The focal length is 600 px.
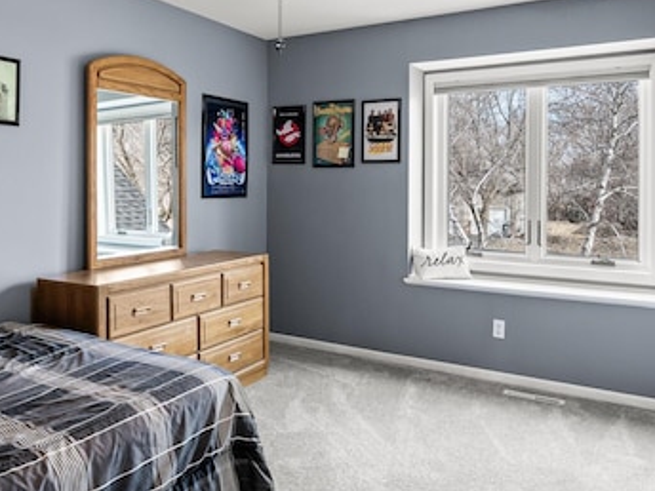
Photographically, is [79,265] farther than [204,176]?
No

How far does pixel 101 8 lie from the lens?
3.39 meters

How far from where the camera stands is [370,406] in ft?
12.1

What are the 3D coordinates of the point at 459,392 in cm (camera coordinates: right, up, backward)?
(82, -91, -395)

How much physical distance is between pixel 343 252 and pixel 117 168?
1.86 metres

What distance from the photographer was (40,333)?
2.73 metres

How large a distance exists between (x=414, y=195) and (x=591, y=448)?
6.48 feet

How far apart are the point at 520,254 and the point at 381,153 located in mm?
1216

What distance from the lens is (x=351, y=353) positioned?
470cm

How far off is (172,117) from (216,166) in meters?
0.56

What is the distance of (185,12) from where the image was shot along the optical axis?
13.1ft

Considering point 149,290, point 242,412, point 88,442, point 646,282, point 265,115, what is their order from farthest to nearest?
point 265,115 → point 646,282 → point 149,290 → point 242,412 → point 88,442

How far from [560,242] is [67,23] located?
3.44 m

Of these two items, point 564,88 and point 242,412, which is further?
point 564,88

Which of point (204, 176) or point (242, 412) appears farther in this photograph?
point (204, 176)

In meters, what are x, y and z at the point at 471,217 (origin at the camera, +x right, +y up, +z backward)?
(1.06, 0.22, -4.56)

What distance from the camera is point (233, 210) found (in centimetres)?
463

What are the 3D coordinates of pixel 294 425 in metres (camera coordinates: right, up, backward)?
(-0.19, -0.96, -3.39)

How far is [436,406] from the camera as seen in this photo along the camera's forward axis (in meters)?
3.72

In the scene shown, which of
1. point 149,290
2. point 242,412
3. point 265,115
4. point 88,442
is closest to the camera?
point 88,442

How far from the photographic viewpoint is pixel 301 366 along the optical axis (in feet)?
14.4

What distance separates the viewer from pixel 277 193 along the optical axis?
493 cm

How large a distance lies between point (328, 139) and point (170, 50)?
139 centimetres
